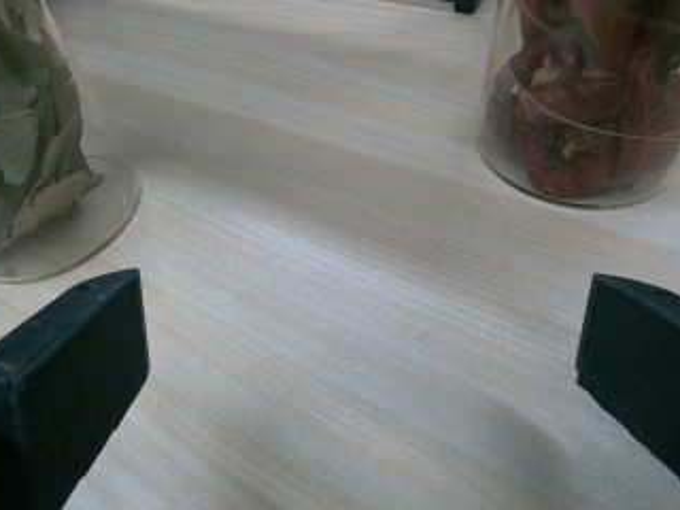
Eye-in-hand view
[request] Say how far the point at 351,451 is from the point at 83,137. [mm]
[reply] 121 millimetres
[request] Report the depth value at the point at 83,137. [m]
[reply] 0.139 metres
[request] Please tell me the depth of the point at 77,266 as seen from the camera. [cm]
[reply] 14.6 centimetres
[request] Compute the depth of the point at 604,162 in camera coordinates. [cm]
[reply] 13.4 centimetres
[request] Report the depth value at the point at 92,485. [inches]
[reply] 4.1 inches
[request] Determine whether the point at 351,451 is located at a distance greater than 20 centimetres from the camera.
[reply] No
